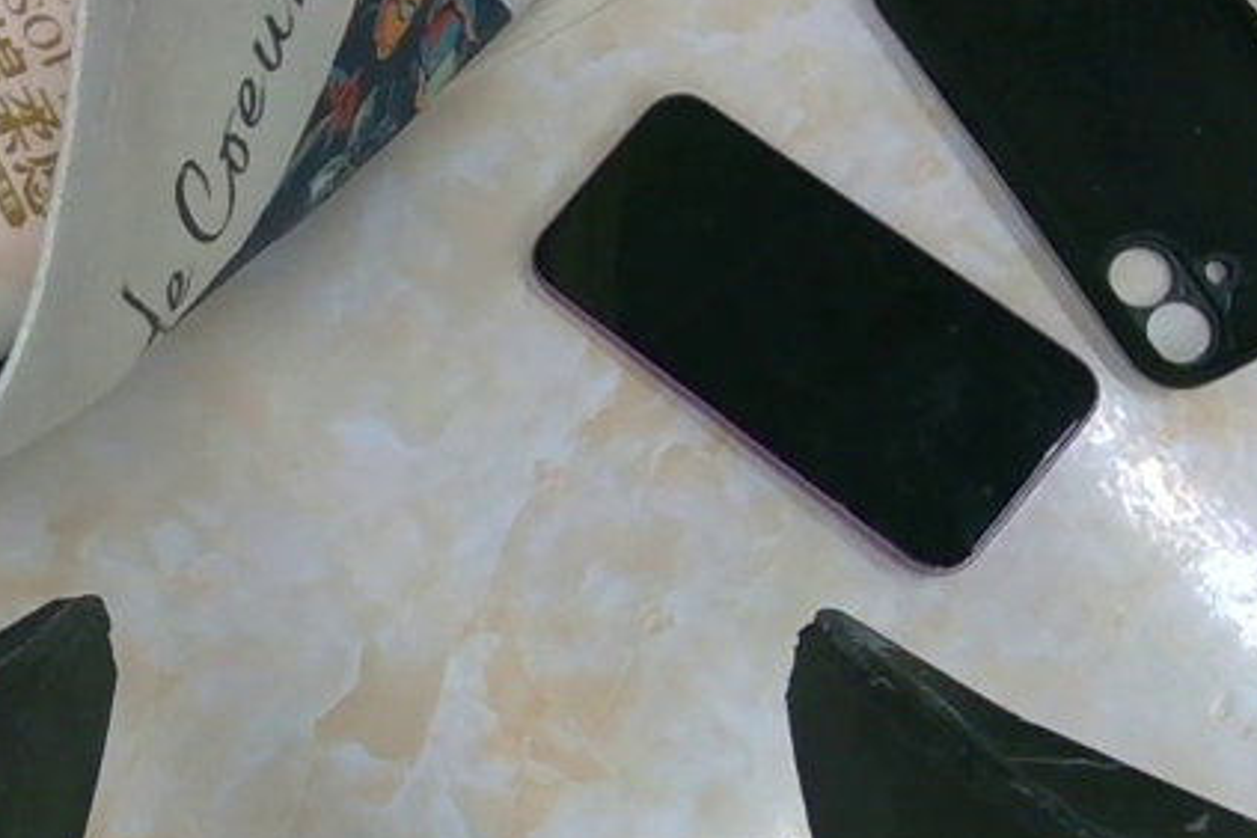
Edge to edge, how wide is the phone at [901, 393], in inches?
The estimated width of the phone at [901, 393] is 2.7 in.
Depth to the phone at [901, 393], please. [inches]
The distance between the lens and the phone at [901, 393] is 13.5 in.
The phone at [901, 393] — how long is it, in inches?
The estimate for the length of the phone at [901, 393] is 5.7 in.
